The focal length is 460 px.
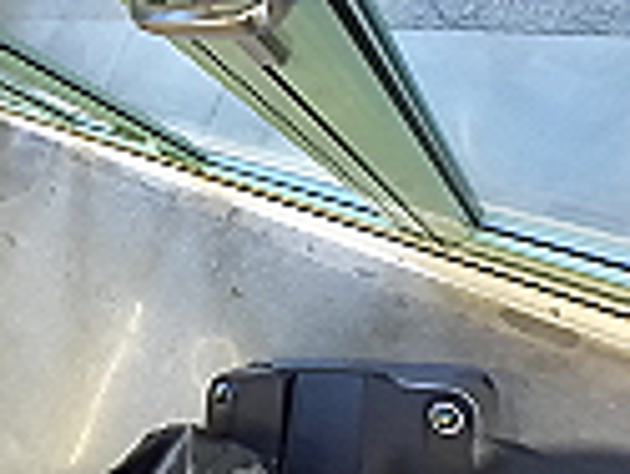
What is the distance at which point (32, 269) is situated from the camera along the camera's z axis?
201.3 centimetres

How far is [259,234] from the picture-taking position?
1480mm

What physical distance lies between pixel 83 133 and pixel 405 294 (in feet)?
5.424

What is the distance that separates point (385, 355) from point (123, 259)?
3.649 feet

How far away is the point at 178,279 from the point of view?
159.0 centimetres

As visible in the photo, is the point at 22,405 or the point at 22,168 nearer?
the point at 22,405

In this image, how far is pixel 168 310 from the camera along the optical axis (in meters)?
1.577

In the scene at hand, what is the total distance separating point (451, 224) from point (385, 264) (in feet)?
1.142

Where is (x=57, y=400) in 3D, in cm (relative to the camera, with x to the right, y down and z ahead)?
(-102.1, 65.4, 171.3)

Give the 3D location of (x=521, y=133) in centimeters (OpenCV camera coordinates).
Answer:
(50.9, -25.7, 118.2)

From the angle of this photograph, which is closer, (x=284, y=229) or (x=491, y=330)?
(x=491, y=330)

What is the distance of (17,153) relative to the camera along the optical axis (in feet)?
7.643

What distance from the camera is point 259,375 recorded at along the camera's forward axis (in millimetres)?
1065

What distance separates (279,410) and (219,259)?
65.3 cm

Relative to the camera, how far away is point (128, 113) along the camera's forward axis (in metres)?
1.235

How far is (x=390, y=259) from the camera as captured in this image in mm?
1264

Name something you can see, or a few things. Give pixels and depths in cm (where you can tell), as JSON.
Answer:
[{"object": "metal handle", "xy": [214, 17]}, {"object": "grey floor", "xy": [37, 279], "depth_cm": 197.2}]
